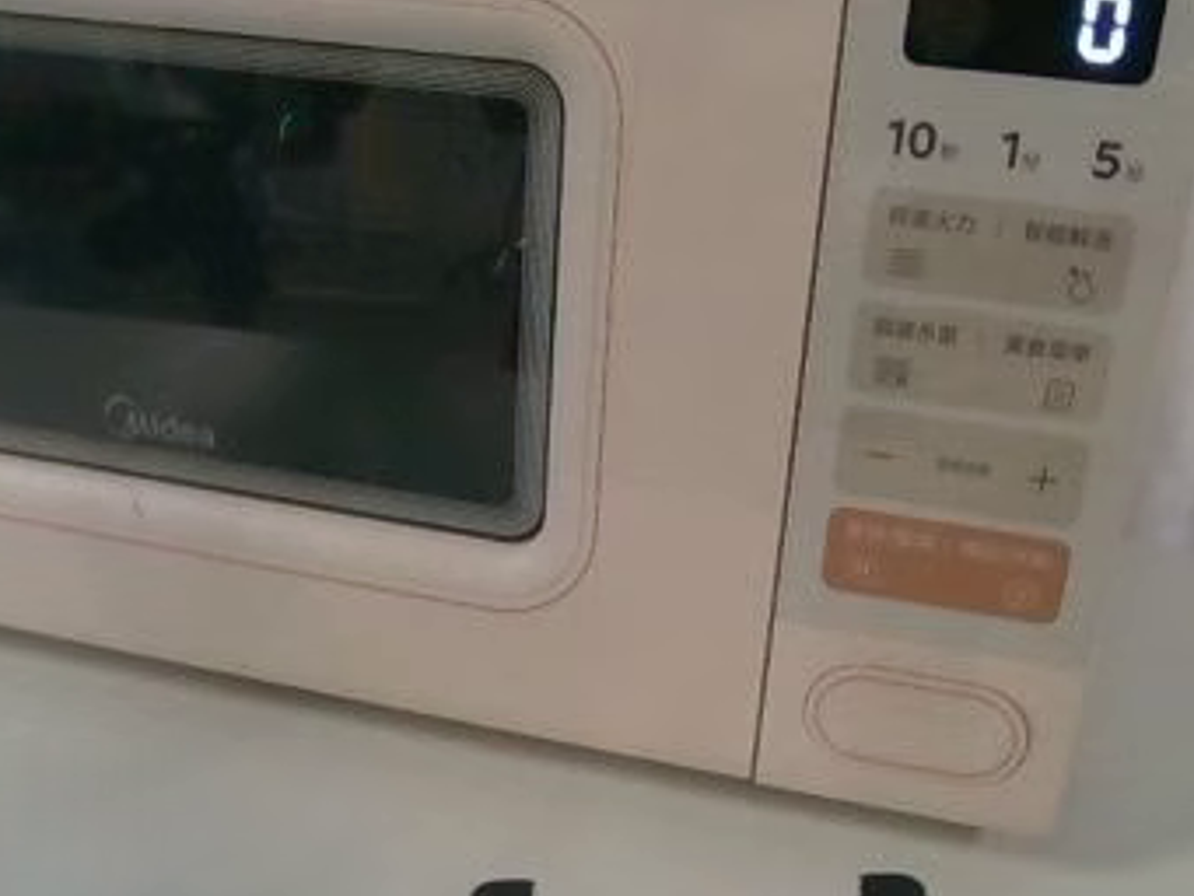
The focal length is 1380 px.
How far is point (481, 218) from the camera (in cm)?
34.5
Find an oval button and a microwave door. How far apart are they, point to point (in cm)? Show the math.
Oval button: pixel (915, 726), depth ≈ 36.1 cm
Microwave door: pixel (183, 267), depth ≈ 37.2 cm
Difference across the image ≈ 23.0 cm
Depth difference = 37.2 - 36.1 = 1.1 cm
Distance = sqrt(difference across the image^2 + depth difference^2) = sqrt(23.0^2 + 1.1^2) = 23.0 cm
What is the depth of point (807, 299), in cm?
32.7
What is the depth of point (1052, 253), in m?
0.309
